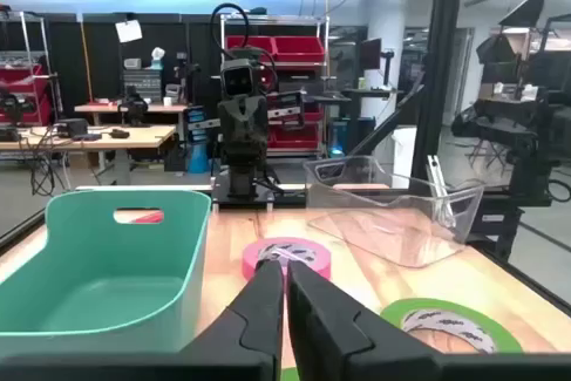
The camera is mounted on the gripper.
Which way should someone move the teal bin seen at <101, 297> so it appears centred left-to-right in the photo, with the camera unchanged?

Right.

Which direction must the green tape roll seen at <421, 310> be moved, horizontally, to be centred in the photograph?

Left.

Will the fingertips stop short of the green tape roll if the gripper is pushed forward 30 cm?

No.

